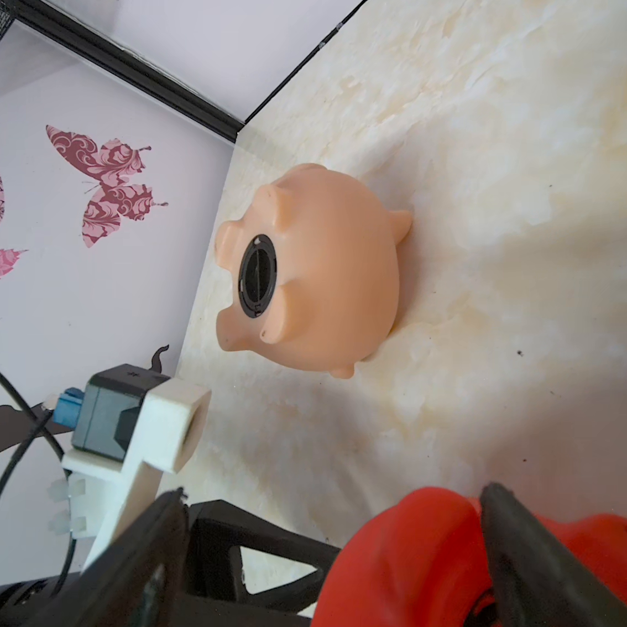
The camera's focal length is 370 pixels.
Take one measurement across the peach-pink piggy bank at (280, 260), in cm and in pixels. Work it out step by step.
Physical span ≈ 11.5 cm
Opposite edges: (214, 247), (398, 285)
Span in the image = sqrt((398 - 214)^2 + (285 - 247)^2) = 188 px
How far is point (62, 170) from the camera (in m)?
0.571
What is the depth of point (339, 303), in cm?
19.0
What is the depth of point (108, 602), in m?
0.065
